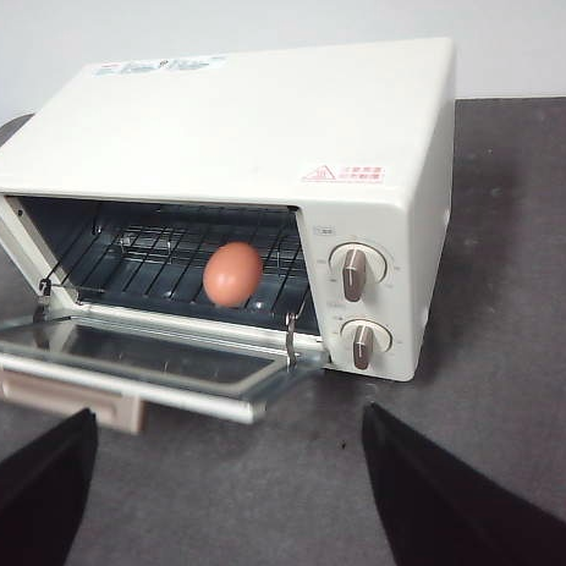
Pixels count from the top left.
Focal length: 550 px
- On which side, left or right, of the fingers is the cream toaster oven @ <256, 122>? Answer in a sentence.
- The lateral correction needed for the cream toaster oven @ <256, 122> is to the right.
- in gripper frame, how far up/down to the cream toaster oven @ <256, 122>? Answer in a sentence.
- For the arm to point straight at the cream toaster oven @ <256, 122>, its up/down shift in the gripper's own frame is 4 cm up.
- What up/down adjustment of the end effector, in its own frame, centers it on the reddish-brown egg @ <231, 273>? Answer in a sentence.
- In the end effector's frame, the vertical correction needed to align with the reddish-brown egg @ <231, 273> is 7 cm down.
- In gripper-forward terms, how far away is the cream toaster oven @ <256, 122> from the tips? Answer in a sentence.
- Moving straight along its axis, the tool tip reaches the level of the cream toaster oven @ <256, 122> after 32 cm.
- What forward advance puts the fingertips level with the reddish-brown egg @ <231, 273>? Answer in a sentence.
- The fingertips would draw level with the reddish-brown egg @ <231, 273> after a forward move of 29 cm.
